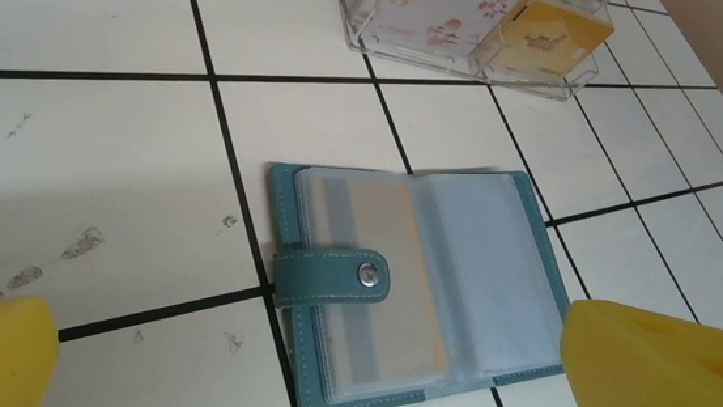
> Suppose the white VIP card at [449, 1] is slid to the right in the camera's view while the gripper stays still. Relative to the gripper, is the white VIP card at [449, 1] moving away from it or toward it?
Away from it
> Seen from the wrist camera, should the robot steer its gripper right or left to retreat from the white VIP card at [449, 1]?
Left
